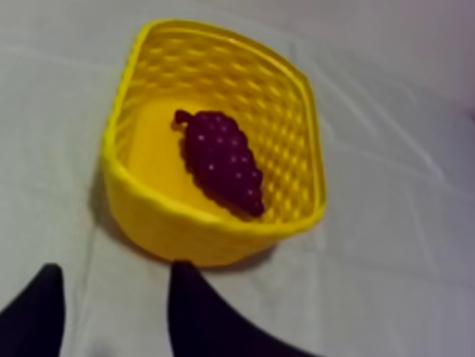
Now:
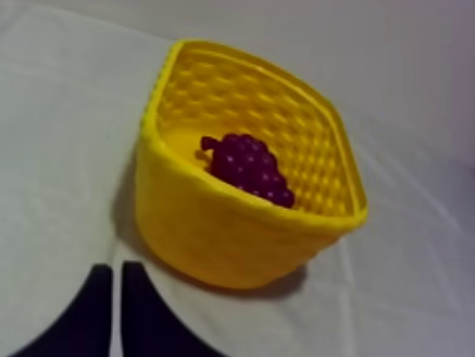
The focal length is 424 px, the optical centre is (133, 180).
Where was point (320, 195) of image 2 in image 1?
[288, 173]
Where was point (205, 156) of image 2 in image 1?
[181, 127]
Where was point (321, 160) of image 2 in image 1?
[292, 135]
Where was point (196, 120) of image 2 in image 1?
[171, 89]
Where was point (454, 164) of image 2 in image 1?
[447, 104]
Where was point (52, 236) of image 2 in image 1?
[37, 230]
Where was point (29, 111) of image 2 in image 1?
[9, 97]
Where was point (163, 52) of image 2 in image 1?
[142, 5]
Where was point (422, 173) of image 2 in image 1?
[410, 118]
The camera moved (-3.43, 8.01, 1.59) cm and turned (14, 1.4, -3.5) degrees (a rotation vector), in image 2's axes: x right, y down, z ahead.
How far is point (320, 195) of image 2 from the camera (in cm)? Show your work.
In image 1: (288, 173)
Lens distortion: too large to triangulate
Depth ≈ 35.4 cm
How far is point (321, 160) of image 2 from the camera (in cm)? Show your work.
In image 1: (292, 135)
Lens distortion: too large to triangulate
Depth ≈ 37.8 cm
